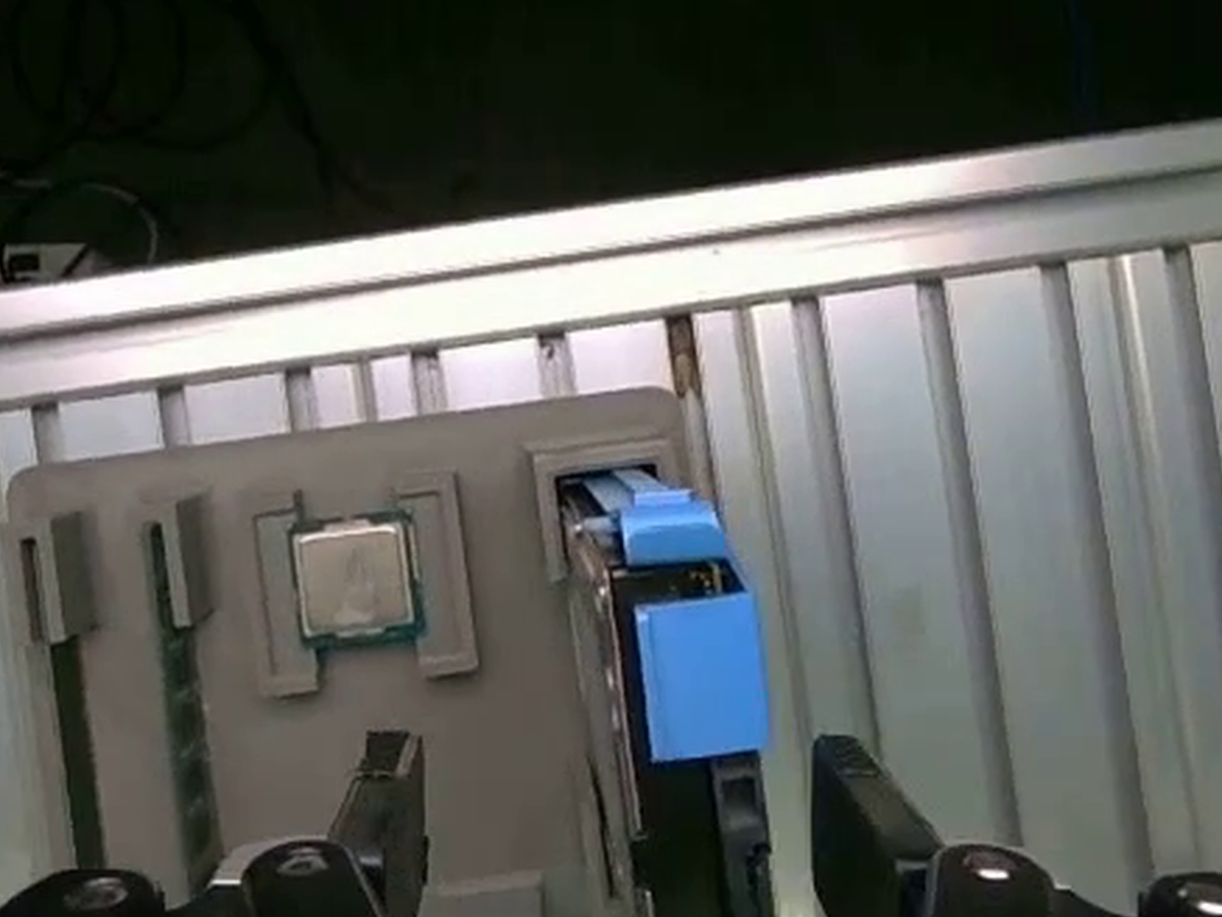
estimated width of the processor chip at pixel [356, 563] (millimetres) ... 33
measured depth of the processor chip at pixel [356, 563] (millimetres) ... 321
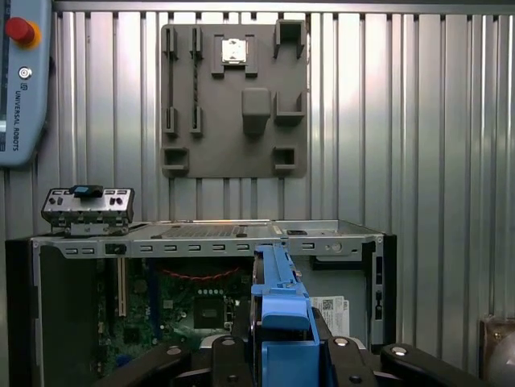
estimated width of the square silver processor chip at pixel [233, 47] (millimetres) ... 33
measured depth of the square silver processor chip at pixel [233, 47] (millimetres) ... 437
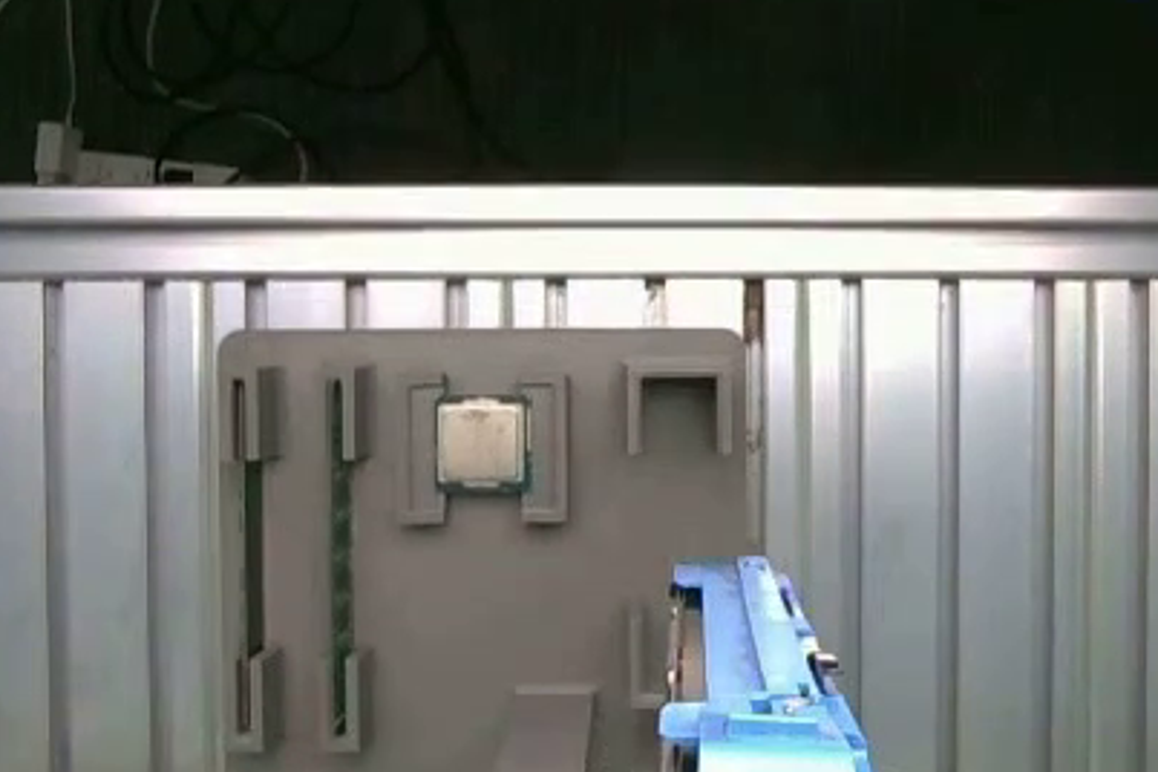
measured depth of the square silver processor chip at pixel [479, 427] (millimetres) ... 436
